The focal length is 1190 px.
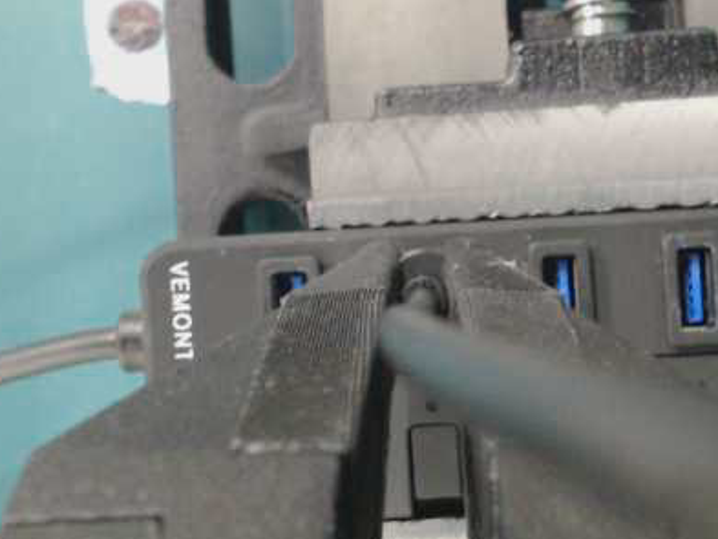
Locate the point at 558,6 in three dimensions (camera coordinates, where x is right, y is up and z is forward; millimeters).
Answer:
(36, 47, 212)

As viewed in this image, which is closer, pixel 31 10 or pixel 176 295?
pixel 176 295

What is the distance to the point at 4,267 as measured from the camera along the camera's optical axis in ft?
0.775

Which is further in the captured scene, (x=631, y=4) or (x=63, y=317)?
(x=63, y=317)

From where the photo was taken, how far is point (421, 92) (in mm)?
179

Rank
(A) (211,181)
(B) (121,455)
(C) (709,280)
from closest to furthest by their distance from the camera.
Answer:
1. (B) (121,455)
2. (C) (709,280)
3. (A) (211,181)

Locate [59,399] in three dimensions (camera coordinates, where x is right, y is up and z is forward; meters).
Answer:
(-0.059, -0.026, 0.237)

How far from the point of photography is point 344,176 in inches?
7.09

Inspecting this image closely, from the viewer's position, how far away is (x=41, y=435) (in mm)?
238

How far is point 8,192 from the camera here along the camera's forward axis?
236 mm

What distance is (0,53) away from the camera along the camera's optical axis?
0.772 ft

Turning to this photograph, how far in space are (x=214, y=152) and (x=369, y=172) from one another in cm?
3.8

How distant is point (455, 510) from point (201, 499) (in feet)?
0.319

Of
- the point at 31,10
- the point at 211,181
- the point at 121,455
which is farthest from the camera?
the point at 31,10

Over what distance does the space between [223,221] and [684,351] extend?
0.081 metres

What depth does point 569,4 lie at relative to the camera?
7.31 inches

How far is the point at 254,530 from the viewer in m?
0.085

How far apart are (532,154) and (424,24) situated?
3.4cm

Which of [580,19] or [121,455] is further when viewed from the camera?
[580,19]

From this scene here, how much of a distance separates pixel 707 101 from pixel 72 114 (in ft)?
0.405

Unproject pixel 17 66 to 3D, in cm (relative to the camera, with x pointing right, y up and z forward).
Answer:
(-6.6, 3.9, 23.5)

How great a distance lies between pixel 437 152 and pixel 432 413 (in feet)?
0.132

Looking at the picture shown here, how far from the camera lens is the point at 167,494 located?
0.295 feet
